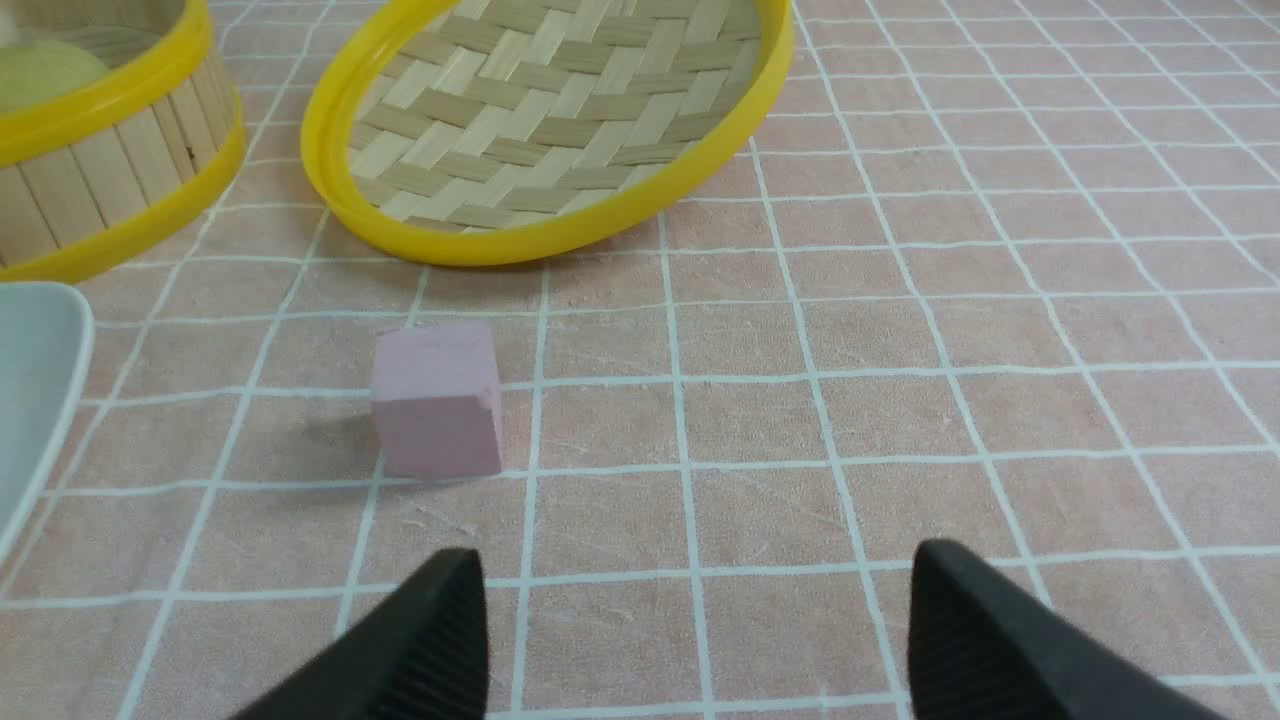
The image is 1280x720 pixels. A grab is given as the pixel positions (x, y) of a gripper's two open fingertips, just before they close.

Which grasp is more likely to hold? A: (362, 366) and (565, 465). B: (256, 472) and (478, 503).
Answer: A

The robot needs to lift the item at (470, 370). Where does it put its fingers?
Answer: [[353, 427], [539, 413]]

